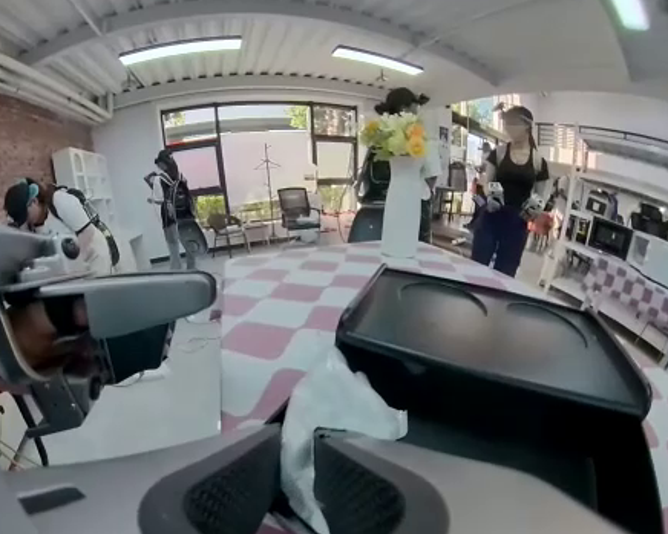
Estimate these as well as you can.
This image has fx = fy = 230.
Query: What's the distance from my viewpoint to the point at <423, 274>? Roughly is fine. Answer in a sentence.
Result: The estimated depth of the point at <423, 274> from the camera is 0.3 metres.
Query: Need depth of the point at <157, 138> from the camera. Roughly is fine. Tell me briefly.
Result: The point at <157, 138> is at a depth of 3.1 metres.
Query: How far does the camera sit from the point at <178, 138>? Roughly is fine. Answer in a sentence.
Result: The point at <178, 138> appears at a camera distance of 3.4 metres.
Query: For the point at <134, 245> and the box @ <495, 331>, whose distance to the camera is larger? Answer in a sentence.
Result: Comparing how far the point at <134, 245> and the box @ <495, 331> are from the camera, the farther is the point at <134, 245>.
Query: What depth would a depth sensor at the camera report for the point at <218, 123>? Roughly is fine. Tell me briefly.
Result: The depth at the point at <218, 123> is 3.6 metres.
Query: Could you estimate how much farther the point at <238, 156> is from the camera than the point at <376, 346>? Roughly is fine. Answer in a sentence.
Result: How much farther the point at <238, 156> is than the point at <376, 346> from the camera: 3.8 metres.
